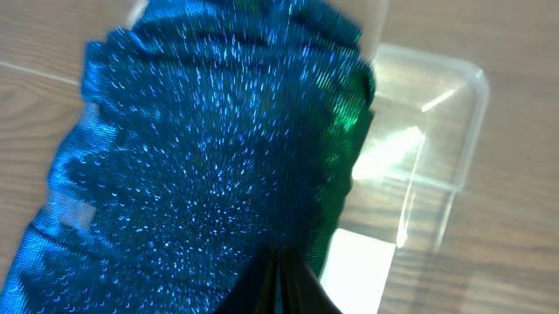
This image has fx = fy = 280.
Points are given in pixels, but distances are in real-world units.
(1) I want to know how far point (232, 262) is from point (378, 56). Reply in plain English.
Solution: The Euclidean distance from point (232, 262) to point (378, 56) measures 5.9 in.
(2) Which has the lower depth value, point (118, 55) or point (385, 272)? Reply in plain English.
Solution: Weighing point (118, 55) against point (385, 272) for camera distance, the nearer is point (118, 55).
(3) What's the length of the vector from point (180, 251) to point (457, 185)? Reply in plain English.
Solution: The distance of point (180, 251) from point (457, 185) is about 6.5 in.
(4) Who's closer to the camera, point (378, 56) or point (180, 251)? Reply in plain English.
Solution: Looking at point (378, 56) and point (180, 251), what sits nearer the lens is point (180, 251).
